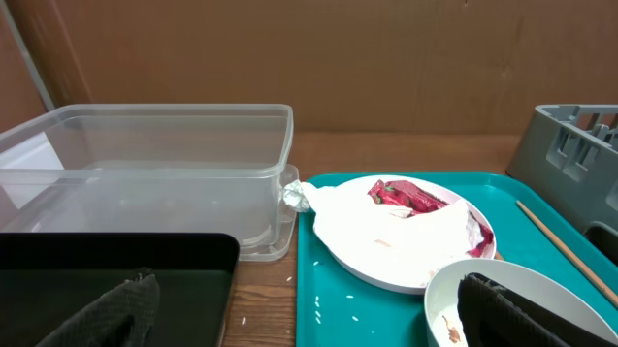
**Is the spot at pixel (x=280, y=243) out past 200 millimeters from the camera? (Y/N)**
Y

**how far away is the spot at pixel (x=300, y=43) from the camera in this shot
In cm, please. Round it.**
54 centimeters

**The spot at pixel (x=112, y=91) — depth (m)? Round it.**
0.61 meters

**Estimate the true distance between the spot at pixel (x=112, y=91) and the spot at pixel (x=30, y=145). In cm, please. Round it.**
28 centimeters

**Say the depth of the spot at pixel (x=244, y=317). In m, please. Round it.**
0.27 meters

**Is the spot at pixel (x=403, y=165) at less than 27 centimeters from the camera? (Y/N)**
N

